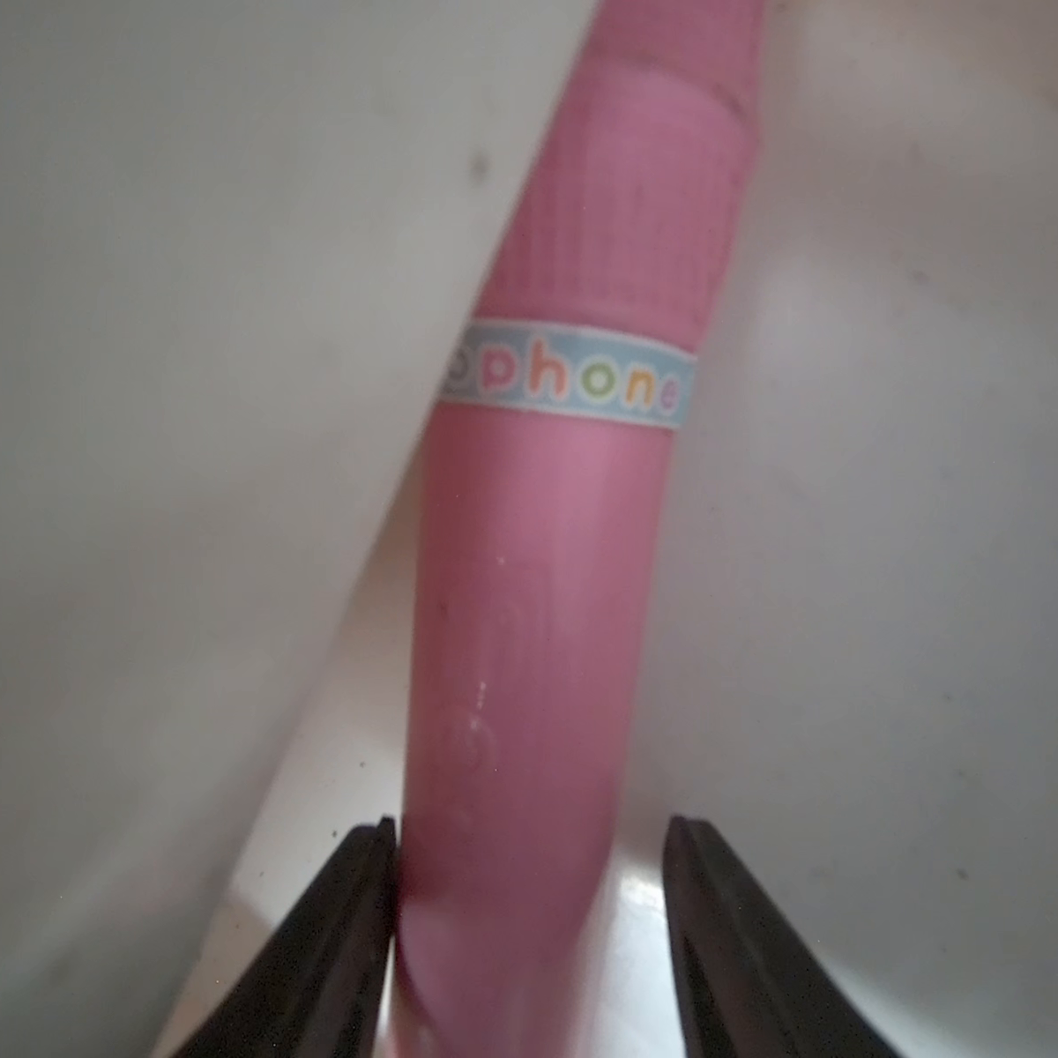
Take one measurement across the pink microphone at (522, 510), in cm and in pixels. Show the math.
True size ≈ 3.2 cm
Edge pixels: (421, 490), (656, 538)
Size in the image = √((656 - 421)² + (538 - 490)²) = 240 px
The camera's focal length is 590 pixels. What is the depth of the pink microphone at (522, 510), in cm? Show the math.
Depth = focal length × true size / size in the image = 590 × 3.2 / 240 = 7.9 cm
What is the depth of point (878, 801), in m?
0.103
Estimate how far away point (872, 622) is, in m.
0.101
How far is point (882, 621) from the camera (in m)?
0.101
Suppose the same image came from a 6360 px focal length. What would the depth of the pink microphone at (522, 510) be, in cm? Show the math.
Depth = focal length × true size / size in the image = 6360 × 3.2 / 240 = 84.8 cm
